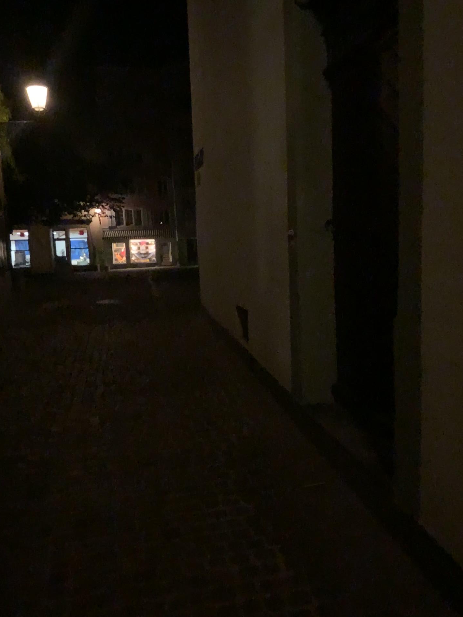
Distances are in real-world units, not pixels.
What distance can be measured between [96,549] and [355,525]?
124cm

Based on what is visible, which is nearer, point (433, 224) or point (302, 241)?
point (433, 224)

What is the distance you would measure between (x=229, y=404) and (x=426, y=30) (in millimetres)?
3103

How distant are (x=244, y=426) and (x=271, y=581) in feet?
5.47

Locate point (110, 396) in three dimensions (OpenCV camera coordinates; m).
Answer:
(-1.06, 0.78, 4.57)

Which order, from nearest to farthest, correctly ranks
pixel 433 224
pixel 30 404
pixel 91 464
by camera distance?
pixel 433 224
pixel 91 464
pixel 30 404

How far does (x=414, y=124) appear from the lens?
2066 mm

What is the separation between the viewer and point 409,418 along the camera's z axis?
2194 mm

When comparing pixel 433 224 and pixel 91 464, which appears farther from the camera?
pixel 91 464

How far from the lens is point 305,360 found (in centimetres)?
377

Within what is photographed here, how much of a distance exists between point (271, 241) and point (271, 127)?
2.95 feet

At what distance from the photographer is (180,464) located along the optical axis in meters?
3.26

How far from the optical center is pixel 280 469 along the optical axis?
313 cm

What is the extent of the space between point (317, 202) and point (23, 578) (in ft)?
9.01

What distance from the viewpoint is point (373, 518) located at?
2.56 m

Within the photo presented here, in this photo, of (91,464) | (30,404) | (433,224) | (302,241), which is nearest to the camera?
(433,224)

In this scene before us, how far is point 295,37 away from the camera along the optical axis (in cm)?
363

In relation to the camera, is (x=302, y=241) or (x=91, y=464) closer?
(x=91, y=464)

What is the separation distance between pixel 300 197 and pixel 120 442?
6.98 feet

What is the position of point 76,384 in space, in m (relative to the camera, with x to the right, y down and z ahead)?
(-1.48, 0.73, 4.96)

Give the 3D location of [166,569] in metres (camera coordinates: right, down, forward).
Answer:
(-0.29, 1.15, 2.29)

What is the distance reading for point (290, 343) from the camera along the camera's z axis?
12.8 feet

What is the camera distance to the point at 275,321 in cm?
428
